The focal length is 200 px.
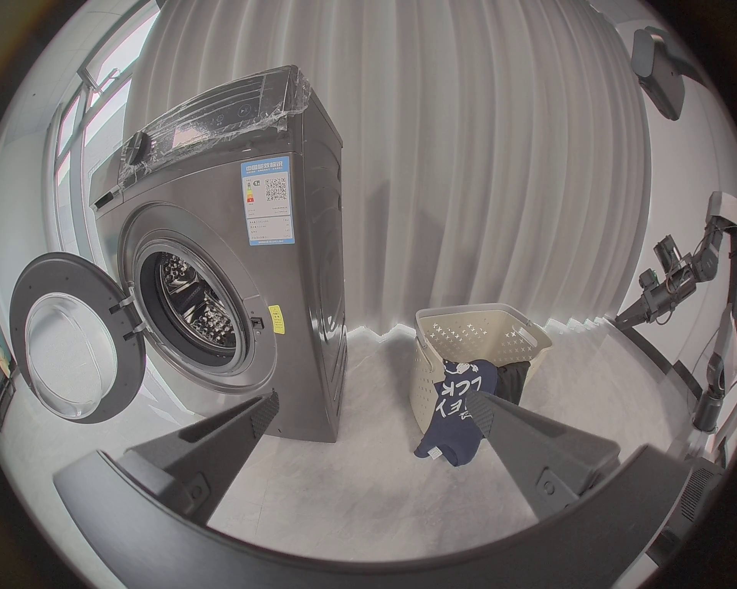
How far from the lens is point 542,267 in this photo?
810 mm

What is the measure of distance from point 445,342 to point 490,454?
1.354 ft

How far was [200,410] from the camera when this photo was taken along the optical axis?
507 mm

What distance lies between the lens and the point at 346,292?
899 millimetres

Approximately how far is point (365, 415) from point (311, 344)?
0.46 meters

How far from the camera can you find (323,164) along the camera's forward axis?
0.32 metres

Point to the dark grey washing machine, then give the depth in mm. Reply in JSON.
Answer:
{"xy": [308, 231], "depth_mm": 265}

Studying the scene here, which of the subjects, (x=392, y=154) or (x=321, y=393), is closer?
(x=321, y=393)

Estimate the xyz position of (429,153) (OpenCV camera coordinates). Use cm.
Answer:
(24.4, -55.9, 66.9)

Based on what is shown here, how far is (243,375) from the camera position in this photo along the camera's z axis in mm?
388

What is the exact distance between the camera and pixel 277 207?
0.23 meters

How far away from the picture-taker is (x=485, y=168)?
65.1 cm

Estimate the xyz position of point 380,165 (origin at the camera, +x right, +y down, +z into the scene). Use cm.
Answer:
(4.5, -48.2, 66.5)

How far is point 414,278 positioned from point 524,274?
59.8 centimetres

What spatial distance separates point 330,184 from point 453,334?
1.927ft

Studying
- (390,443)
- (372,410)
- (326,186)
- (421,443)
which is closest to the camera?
(326,186)

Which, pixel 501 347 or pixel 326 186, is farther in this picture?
pixel 501 347

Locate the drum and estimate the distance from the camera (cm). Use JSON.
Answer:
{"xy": [192, 307], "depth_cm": 54.4}

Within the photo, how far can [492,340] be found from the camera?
667mm
